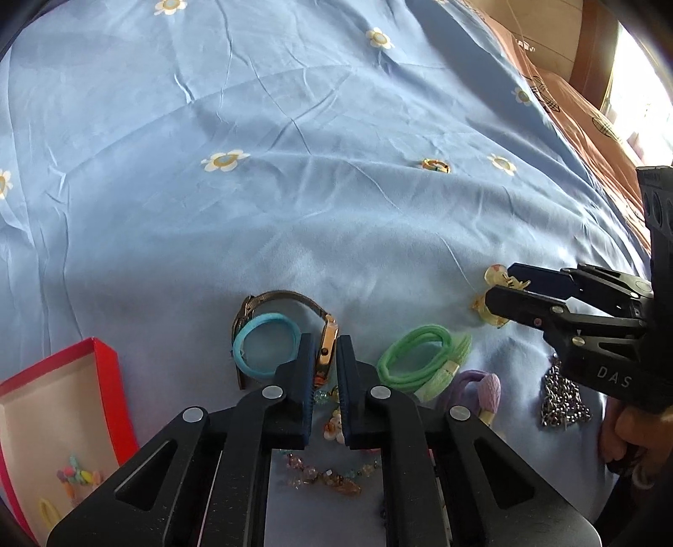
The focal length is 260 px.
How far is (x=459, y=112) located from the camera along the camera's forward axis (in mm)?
342

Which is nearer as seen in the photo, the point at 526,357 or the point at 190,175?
the point at 526,357

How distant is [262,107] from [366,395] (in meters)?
0.306

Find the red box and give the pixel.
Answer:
(99, 354)

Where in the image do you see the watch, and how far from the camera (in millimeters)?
[326, 343], 122 millimeters

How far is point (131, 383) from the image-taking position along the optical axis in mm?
124

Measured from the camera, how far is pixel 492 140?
327 mm

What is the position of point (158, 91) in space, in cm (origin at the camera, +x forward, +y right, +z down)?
(20.4, -20.0, -22.4)

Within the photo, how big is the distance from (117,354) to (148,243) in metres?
0.087

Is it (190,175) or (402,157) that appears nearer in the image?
(190,175)

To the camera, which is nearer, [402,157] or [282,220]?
[282,220]

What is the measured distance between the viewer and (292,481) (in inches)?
3.96

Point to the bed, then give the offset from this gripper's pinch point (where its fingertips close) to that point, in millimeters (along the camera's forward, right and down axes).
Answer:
[337, 211], offset (52, 9, -82)

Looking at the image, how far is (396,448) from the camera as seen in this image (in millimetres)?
53

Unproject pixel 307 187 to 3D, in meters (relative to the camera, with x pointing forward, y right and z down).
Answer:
(0.199, -0.014, -0.072)

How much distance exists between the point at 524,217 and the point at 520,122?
34.7 centimetres

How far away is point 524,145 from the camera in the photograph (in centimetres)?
32.4

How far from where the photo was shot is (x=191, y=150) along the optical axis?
0.231m

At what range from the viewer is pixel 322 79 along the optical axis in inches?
10.75

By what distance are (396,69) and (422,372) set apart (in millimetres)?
424
